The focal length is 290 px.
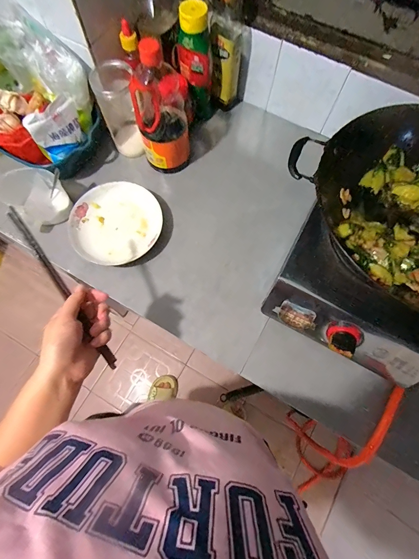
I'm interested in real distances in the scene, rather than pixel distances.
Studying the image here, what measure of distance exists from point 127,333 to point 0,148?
885 millimetres

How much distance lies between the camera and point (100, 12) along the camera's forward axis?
0.502 metres

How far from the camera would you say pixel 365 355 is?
0.494m

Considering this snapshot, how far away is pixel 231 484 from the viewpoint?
0.225 metres

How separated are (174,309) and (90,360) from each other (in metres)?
0.229

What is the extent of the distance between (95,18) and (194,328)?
0.579 metres

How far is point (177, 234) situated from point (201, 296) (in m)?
0.149

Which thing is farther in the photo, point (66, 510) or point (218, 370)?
point (218, 370)

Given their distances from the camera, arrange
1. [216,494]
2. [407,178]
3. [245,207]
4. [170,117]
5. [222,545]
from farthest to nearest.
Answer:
[245,207], [170,117], [407,178], [216,494], [222,545]

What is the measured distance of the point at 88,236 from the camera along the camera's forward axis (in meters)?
0.619

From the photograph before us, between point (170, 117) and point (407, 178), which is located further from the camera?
point (170, 117)

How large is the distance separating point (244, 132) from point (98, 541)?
0.771 meters

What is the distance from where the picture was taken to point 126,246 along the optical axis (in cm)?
61.4

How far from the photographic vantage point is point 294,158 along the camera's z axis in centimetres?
44.2

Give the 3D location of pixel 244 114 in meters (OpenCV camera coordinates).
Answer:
(0.087, -0.413, 0.727)

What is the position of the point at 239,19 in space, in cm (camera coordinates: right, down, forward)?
(6.3, -54.0, 60.2)

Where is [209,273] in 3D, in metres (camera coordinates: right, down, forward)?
(-0.001, -0.012, 0.607)

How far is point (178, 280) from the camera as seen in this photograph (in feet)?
1.970

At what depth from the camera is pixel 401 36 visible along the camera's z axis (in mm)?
506

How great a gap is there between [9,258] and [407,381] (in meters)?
1.653

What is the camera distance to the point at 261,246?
2.006 ft

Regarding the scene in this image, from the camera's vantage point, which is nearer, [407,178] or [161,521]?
[161,521]

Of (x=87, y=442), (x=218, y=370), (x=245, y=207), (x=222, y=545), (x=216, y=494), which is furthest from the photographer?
(x=218, y=370)
